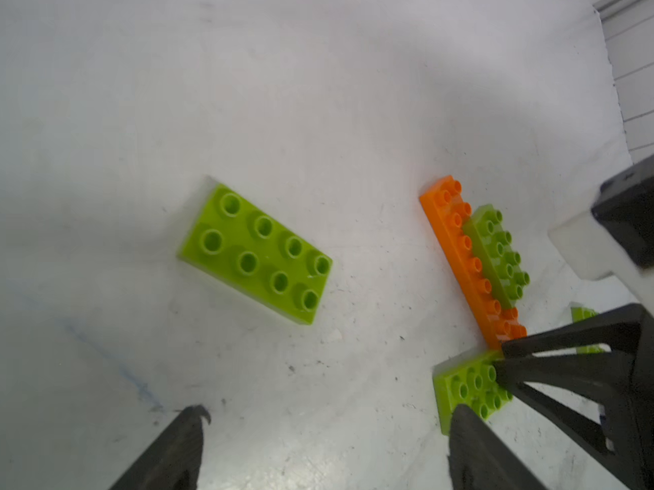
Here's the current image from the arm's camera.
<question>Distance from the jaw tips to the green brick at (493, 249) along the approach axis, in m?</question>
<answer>0.135</answer>
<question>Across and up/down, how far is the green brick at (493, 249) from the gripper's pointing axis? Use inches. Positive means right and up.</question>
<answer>(4.9, -1.1)</answer>
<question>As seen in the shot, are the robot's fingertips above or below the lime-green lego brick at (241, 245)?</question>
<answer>Below.</answer>
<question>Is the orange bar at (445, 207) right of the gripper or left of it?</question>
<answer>right</answer>
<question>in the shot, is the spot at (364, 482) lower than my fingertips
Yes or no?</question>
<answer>Yes.</answer>
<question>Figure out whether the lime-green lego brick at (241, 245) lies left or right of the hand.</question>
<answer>left</answer>
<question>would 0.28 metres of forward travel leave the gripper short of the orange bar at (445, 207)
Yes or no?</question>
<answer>No.</answer>
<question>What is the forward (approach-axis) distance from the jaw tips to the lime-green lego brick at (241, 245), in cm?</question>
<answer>5.7</answer>
